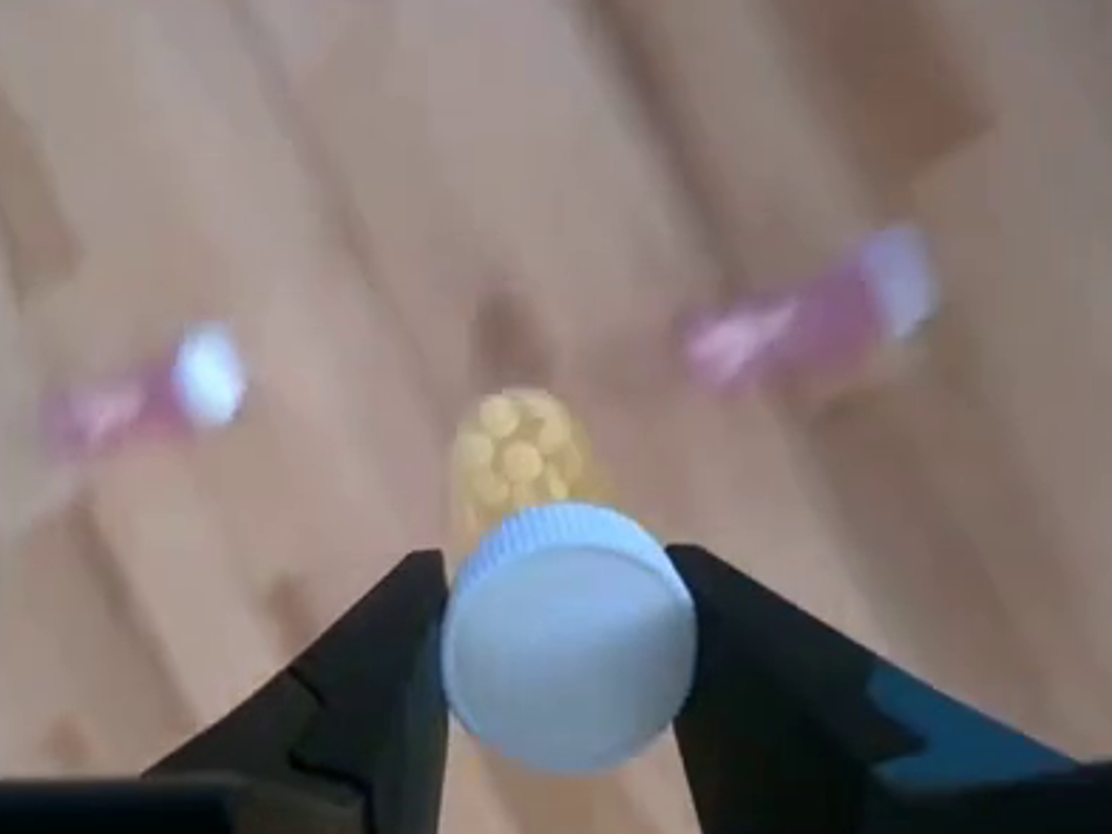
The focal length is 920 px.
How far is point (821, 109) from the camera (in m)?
0.260
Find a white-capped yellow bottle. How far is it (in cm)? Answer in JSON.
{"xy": [574, 614], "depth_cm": 9.1}
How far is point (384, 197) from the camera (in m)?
0.287
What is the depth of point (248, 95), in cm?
29.4
